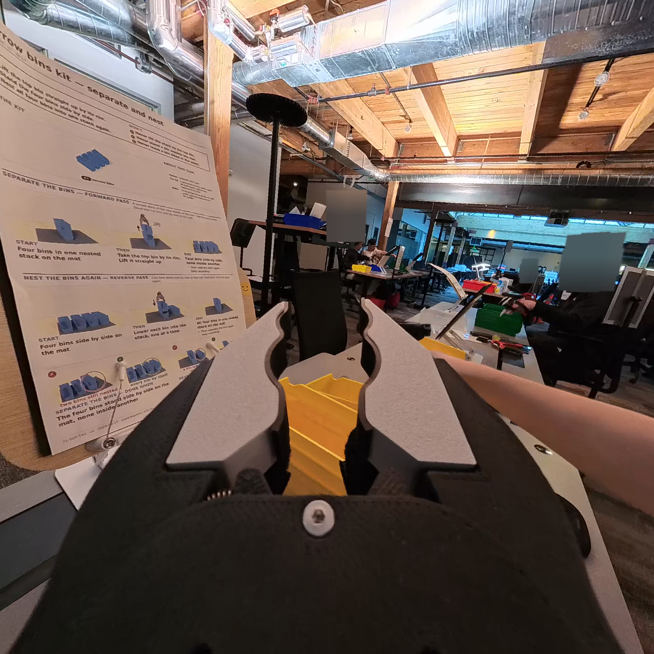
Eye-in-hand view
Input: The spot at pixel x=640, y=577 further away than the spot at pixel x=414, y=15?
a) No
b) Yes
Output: a
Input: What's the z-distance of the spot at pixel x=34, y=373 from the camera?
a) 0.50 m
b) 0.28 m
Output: b
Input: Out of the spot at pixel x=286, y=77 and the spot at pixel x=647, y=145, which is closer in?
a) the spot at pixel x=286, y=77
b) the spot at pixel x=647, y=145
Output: a
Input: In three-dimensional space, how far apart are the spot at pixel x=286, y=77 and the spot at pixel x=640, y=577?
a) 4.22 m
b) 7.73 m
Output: a
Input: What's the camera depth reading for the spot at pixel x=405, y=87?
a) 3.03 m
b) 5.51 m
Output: a
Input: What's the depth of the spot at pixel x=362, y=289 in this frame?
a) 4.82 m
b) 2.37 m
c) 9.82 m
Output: a
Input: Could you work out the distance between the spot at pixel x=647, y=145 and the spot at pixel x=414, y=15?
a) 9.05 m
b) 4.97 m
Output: b
